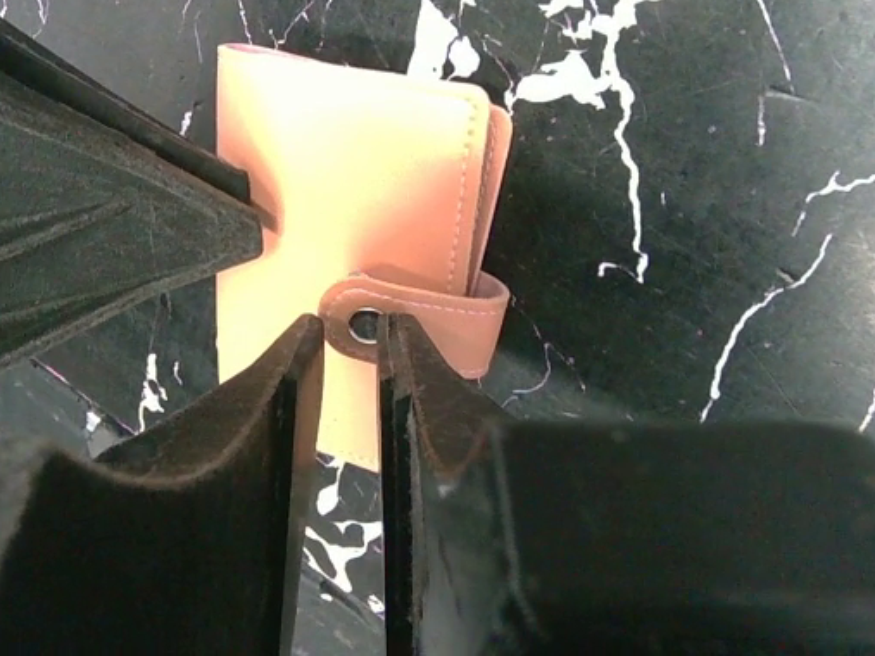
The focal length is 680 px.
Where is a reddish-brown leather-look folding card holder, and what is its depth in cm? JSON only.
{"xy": [375, 168], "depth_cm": 15.4}
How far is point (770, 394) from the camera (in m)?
0.147
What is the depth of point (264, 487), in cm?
7.9
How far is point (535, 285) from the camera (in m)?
0.165
